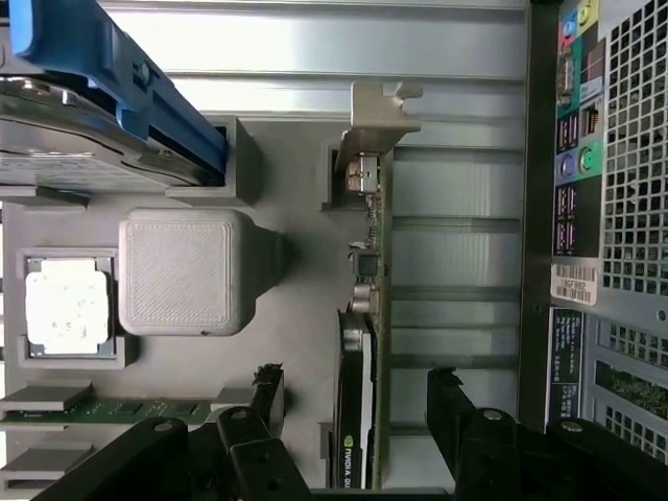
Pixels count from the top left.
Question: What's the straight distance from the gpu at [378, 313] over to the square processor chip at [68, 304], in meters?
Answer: 0.168 m

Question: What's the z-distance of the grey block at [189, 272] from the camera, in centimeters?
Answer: 8.9 cm

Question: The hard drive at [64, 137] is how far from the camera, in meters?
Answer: 0.108 m

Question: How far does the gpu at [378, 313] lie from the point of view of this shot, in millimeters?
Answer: 152 mm

